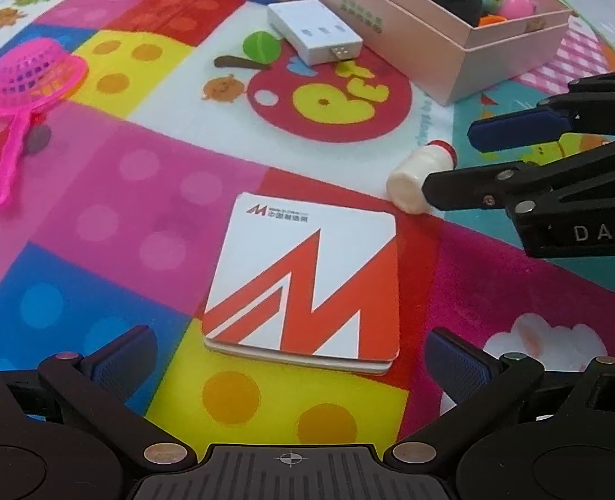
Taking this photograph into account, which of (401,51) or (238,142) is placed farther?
(401,51)

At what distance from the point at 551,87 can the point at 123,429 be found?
41.2 cm

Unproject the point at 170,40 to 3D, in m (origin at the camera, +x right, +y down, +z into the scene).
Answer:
(-0.108, -0.165, 0.292)

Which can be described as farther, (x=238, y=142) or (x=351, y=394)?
(x=238, y=142)

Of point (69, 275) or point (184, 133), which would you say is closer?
point (69, 275)

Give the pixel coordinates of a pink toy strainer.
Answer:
(25, 104)

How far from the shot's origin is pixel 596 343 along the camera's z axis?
0.193 meters

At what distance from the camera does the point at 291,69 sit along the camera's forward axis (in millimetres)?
288

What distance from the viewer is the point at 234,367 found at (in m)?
0.171

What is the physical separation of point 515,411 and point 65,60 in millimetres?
339

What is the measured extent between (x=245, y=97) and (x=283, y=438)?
0.209 meters

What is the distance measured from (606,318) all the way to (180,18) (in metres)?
0.390

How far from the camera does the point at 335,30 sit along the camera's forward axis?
0.297 metres

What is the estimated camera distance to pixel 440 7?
0.241 meters

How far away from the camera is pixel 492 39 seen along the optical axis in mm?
254

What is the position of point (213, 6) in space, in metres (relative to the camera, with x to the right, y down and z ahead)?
(-0.084, -0.220, 0.330)

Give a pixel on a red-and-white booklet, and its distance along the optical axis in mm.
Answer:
(308,287), 183 mm

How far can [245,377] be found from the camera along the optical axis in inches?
6.65

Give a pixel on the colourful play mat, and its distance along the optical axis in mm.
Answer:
(130, 194), 212 mm

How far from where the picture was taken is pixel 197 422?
15.6 cm
